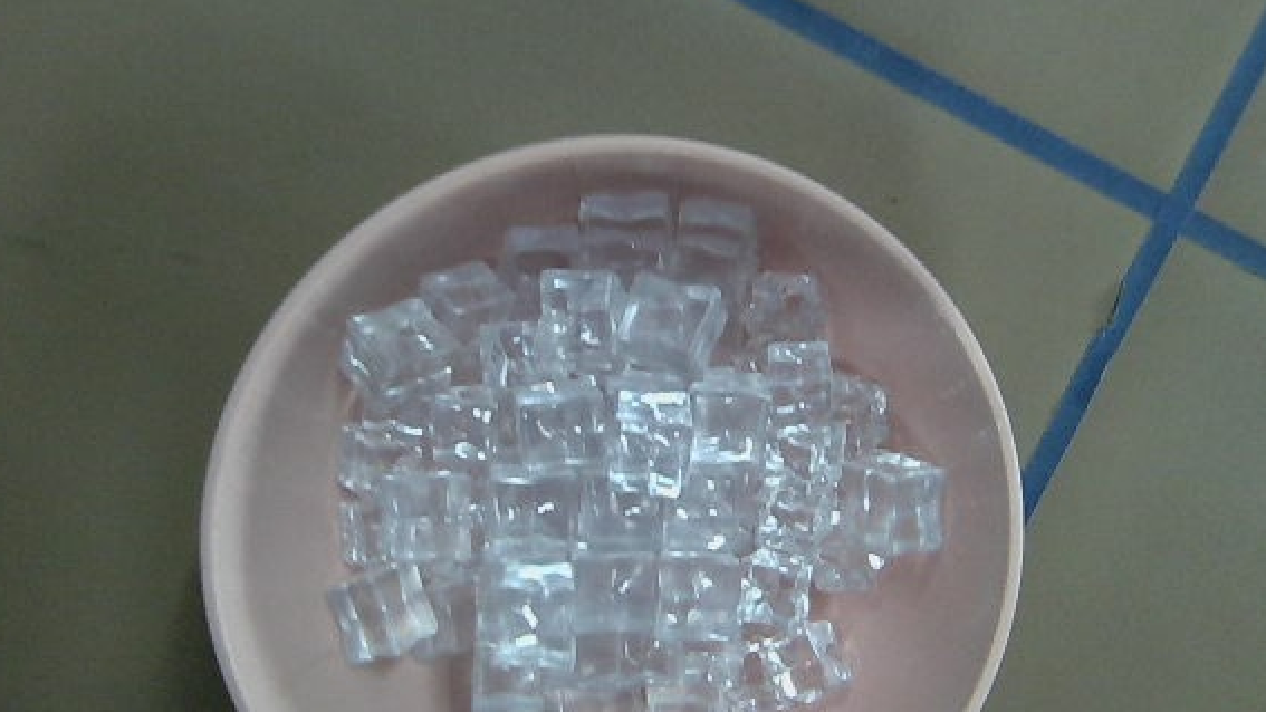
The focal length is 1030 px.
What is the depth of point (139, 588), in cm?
35.2
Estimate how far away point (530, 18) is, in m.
0.345
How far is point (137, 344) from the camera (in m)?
0.345
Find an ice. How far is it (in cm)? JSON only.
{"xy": [382, 614], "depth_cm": 31.7}
